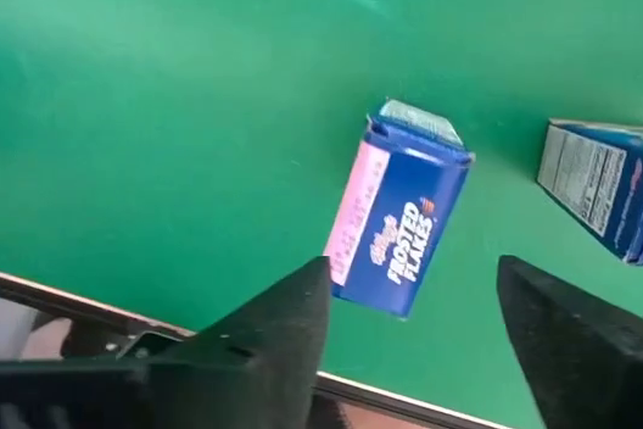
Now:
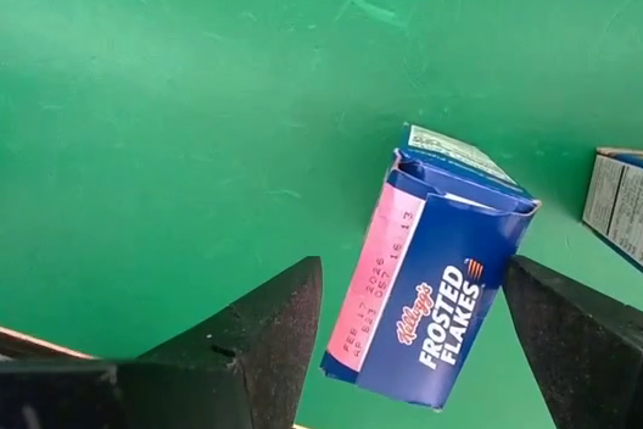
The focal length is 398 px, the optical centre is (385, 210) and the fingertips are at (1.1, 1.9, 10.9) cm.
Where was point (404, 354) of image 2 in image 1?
[377, 272]
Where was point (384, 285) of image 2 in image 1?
[360, 218]
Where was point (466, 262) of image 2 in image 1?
[421, 200]
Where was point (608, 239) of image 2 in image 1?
[552, 194]
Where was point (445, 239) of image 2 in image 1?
[405, 183]
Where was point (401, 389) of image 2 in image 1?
[375, 301]
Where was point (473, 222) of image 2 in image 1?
[425, 171]
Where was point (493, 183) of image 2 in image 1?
[441, 142]
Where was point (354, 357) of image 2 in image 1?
[339, 275]
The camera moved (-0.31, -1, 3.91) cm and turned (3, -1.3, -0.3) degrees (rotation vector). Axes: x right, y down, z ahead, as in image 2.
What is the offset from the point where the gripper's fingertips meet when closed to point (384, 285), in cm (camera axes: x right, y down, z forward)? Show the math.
Same point in image 1: (360, 218)
Lens distortion: small
Corrected for the turn = (360, 218) rotated by (-3, 1.3, 0.3) degrees = (369, 239)
Parallax in y = 239 - 285 = -46 px
Pixels from centre = 239 - 210 = 29 px
Depth = (focal length * move down - pixels from centre * move ahead) / parallax = (398 * (-1) - 29 * 3.91) / (-46) = (-398 - 113.39) / (-46) = -511.39 / (-46) = 11.1 cm
Right of the camera = (x - centre x) * depth / focal length = (384 - 385) * 11.1 / 398 = 0.0 cm
Down from the camera = (y - centre y) * depth / focal length = (285 - 210) * 11.1 / 398 = 2.1 cm
From the fingertips = (right, down, depth) - fingertips = (0.0, 2.1, 11.1) - (1.1, 1.9, 10.9) = (-1.1, 0.2, 0.2) cm
Between the fingers? yes
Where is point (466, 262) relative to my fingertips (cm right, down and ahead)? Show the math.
Same point in image 1: (421, 200)
Lens distortion: small
Corrected for the turn = (421, 200) rotated by (-3, 1.3, 0.3) degrees = (430, 221)
Parallax in y = 221 - 262 = -41 px
Pixels from centre = 221 - 210 = 11 px
Depth = (focal length * move down - pixels from centre * move ahead) / parallax = (398 * (-1) - 11 * 3.91) / (-41) = (-398 - 43.01) / (-41) = -441.01 / (-41) = 10.8 cm
Right of the camera = (x - centre x) * depth / focal length = (466 - 385) * 10.8 / 398 = 2.2 cm
Down from the camera = (y - centre y) * depth / focal length = (262 - 210) * 10.8 / 398 = 1.4 cm
From the fingertips = (right, down, depth) - fingertips = (2.2, 1.4, 10.8) - (1.1, 1.9, 10.9) = (1.1, -0.5, -0.1) cm
Between the fingers? yes
